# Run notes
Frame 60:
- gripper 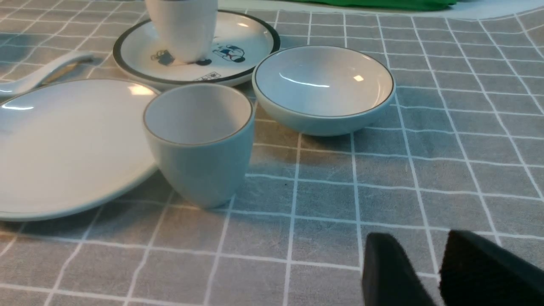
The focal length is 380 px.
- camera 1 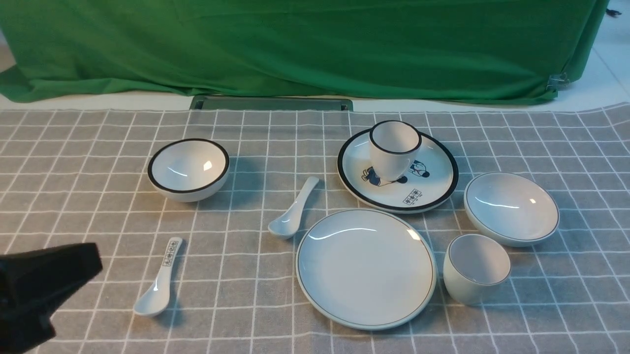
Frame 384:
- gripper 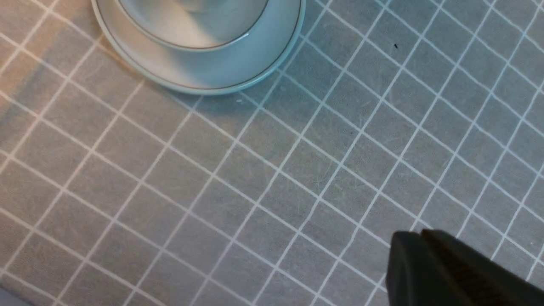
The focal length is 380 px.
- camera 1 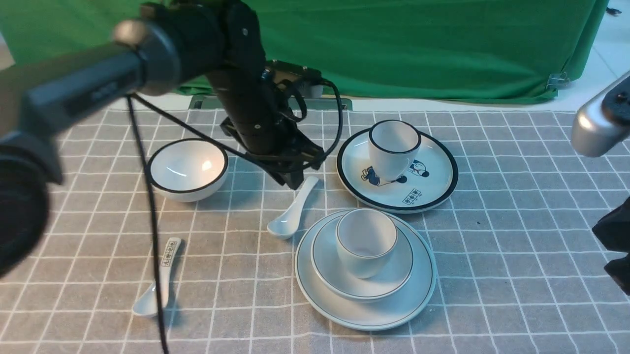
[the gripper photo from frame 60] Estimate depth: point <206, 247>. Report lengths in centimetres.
26.1 cm
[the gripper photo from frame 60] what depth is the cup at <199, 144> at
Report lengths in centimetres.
22.9 cm
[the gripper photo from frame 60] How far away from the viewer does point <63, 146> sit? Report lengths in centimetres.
32.4 cm
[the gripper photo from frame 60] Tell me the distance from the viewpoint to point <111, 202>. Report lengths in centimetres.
28.9 cm
